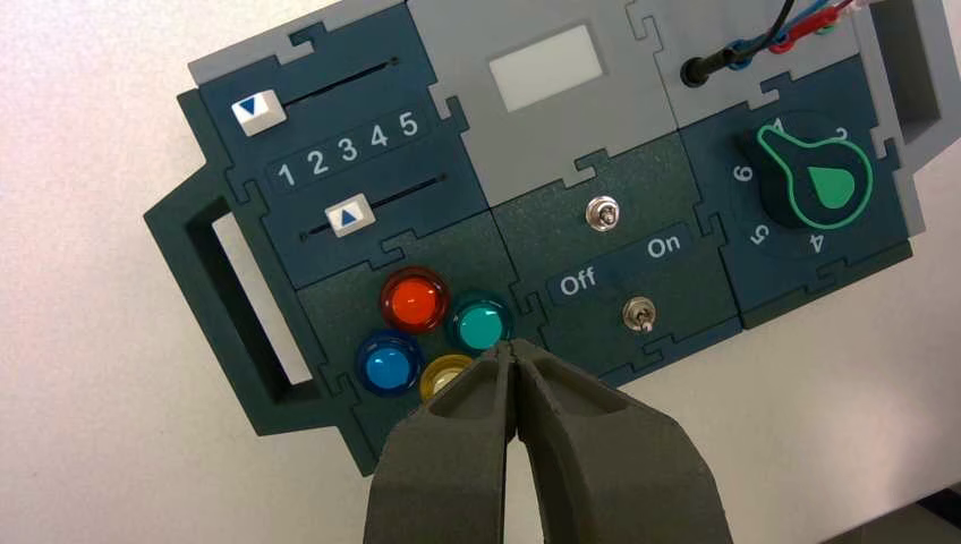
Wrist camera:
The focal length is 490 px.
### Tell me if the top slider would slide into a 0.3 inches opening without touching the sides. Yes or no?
no

